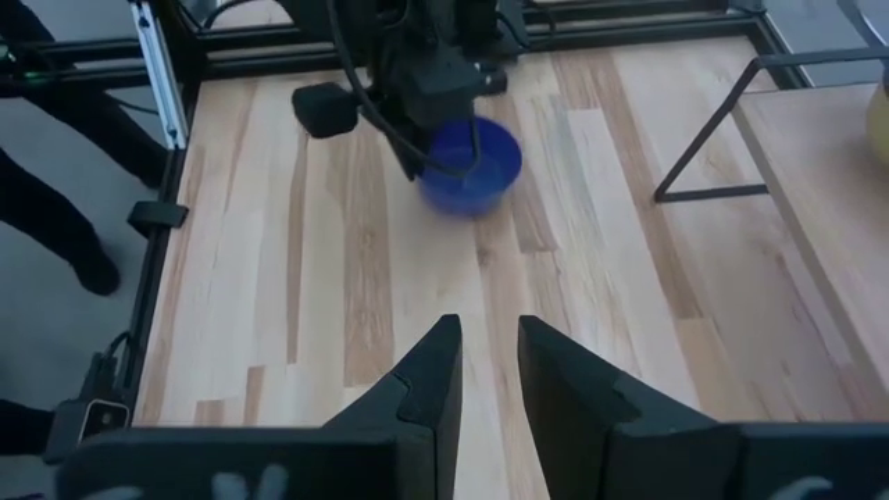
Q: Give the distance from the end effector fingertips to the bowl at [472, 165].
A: approximately 15.0 inches
